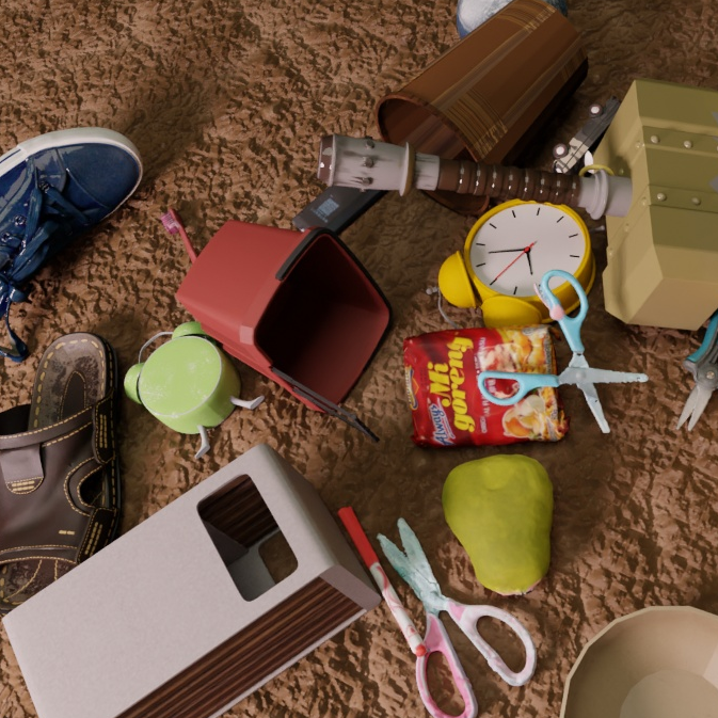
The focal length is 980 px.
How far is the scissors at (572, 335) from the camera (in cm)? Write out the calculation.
Opposite edges: (572, 275), (489, 402)
True size across the view ≈ 11.7 cm
Size in the image = √((572 - 489)² + (402 - 275)²) = 152 px
Distance = focal length × true size / size in the image = 980 × 11.7 / 152 = 75.4 cm
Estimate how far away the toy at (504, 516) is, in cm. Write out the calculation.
Opposite edges: (501, 454), (501, 595)
True size across the view ≈ 10.8 cm
Size in the image = 595 - 454 = 141 px
Distance = focal length × true size / size in the image = 980 × 10.8 / 141 = 75.1 cm
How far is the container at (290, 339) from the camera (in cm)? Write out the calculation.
Opposite edges: (162, 216), (375, 440)
True size across the view ≈ 25.5 cm
Size in the image = √((375 - 162)² + (440 - 216)²) = 309 px
Distance = focal length × true size / size in the image = 980 × 25.5 / 309 = 80.9 cm
